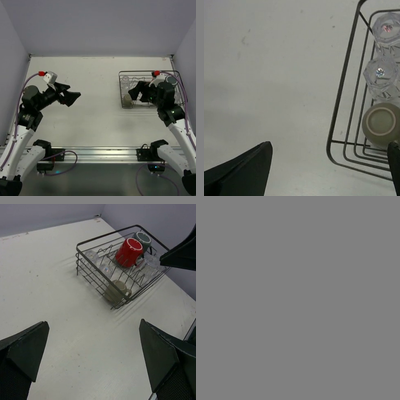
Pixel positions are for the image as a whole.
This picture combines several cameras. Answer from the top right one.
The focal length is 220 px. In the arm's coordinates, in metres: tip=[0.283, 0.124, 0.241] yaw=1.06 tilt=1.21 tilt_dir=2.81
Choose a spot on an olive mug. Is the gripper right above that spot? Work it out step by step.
Olive mug: pixel (385, 123)
Going straight down, the gripper lands at: (390, 162)
Gap right in the picture: about 0.012 m (measured in the arm's xy plane; from this camera angle, the point appears left of the landing spot)
Gap up in the picture: about 0.044 m
Picture right, in the arm's axes = (cos(yaw), sin(yaw)) = (cos(1.06), sin(1.06)) = (0.489, 0.872)
Picture up, in the arm's axes = (-sin(yaw), cos(yaw)) = (-0.872, 0.489)
Move = gap right * picture right + gap up * picture up = 0.012 * (0.489, 0.872) + 0.044 * (-0.872, 0.489) = (-0.033, 0.032) m
Target = tip + move = (0.283, 0.124) + (-0.033, 0.032) = (0.250, 0.156) m
Distance to move = sqrt((-0.033)^2 + 0.032^2) = 0.046 m
Lined up (within 0.02 m)? 0.046 >= 0.02, so no
